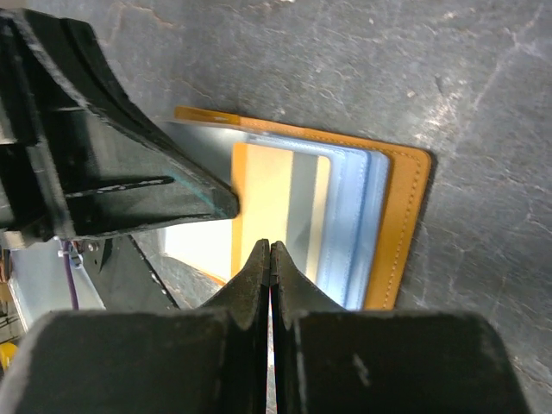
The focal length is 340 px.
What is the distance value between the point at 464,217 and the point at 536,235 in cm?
2.2

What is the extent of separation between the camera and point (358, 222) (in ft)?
0.462

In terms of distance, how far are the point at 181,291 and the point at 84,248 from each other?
183 mm

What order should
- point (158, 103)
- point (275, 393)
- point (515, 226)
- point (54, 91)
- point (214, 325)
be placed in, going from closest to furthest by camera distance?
point (214, 325) < point (275, 393) < point (515, 226) < point (54, 91) < point (158, 103)

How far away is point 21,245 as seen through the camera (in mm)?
145

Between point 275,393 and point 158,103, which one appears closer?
point 275,393

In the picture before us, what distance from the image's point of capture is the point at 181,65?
221 mm

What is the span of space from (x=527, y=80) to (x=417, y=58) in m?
0.036

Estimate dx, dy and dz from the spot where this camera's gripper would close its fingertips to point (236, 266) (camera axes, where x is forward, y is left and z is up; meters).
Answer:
(0.044, 0.019, -0.016)

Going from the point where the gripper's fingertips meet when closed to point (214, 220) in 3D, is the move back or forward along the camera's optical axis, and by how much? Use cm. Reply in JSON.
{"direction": "forward", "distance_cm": 2.9}

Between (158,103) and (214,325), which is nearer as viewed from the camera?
(214,325)

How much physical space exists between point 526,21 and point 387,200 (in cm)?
7.0

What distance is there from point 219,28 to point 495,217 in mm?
170

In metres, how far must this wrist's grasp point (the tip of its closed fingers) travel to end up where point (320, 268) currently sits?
0.026

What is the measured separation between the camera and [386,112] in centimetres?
13.5

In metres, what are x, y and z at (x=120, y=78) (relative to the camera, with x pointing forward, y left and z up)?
(0.281, 0.129, 0.109)

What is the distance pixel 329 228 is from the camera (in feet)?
0.490

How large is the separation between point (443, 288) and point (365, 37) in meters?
0.105

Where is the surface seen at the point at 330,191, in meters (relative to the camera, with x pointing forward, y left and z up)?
(0.145, -0.024, 0.007)

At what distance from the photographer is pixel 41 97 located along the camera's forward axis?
0.141 meters

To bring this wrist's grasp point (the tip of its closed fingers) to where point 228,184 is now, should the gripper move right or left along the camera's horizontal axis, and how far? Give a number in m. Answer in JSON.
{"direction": "left", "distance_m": 0.023}

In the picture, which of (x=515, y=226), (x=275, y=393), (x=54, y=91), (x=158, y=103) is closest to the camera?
(x=275, y=393)

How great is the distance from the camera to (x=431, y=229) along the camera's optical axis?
13.0 cm

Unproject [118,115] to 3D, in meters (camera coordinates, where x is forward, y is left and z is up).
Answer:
(0.156, 0.072, 0.043)

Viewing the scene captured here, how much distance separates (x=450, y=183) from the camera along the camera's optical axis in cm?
12.3

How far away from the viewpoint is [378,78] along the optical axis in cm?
13.5

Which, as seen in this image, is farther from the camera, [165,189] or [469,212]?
[165,189]
